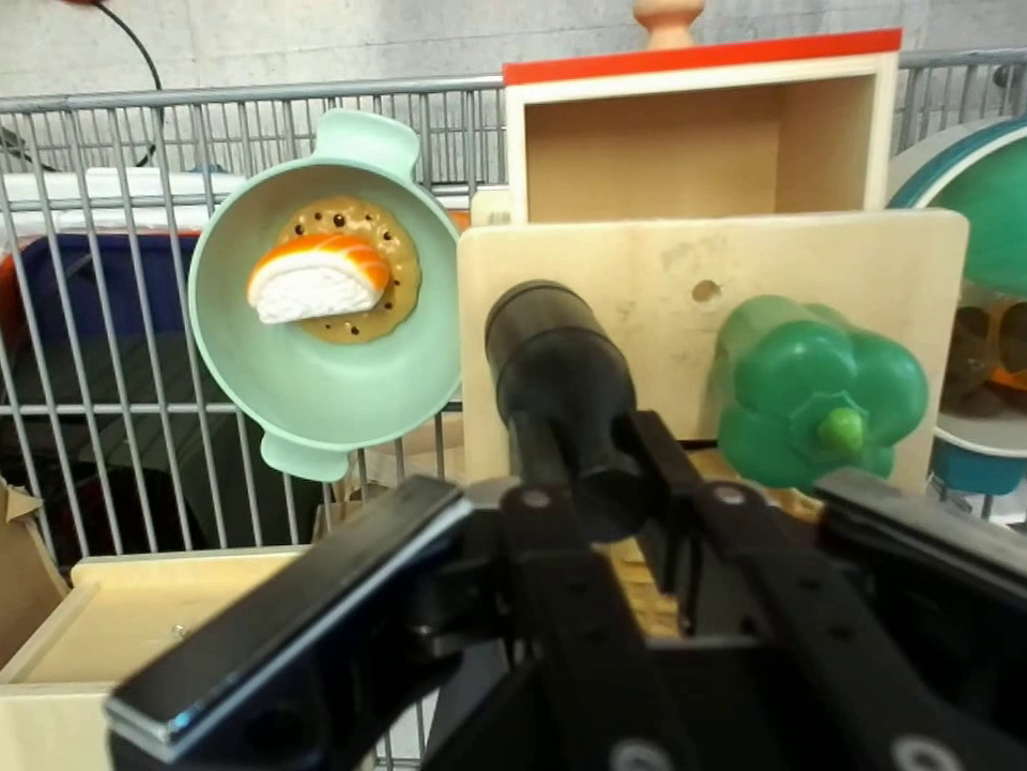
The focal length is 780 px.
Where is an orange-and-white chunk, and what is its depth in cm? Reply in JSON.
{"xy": [322, 284], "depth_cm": 31.4}
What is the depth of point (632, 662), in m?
0.08
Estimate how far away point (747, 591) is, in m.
0.10
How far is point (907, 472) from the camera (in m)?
0.25
